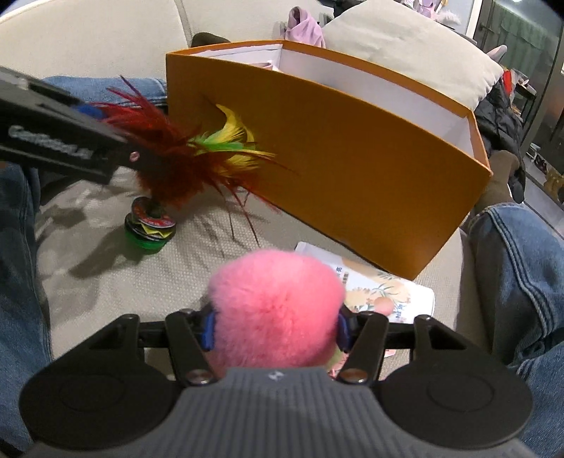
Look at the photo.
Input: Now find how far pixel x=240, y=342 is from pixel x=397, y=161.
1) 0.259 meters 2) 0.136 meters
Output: 2
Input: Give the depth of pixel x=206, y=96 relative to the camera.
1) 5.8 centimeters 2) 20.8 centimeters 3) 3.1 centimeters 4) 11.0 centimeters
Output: 2
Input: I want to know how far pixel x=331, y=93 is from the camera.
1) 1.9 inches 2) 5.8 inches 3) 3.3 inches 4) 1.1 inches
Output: 2
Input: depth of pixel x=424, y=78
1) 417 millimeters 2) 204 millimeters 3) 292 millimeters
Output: 1
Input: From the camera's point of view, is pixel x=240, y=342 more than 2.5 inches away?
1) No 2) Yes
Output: 2
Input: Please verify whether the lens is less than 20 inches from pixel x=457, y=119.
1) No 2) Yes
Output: 2
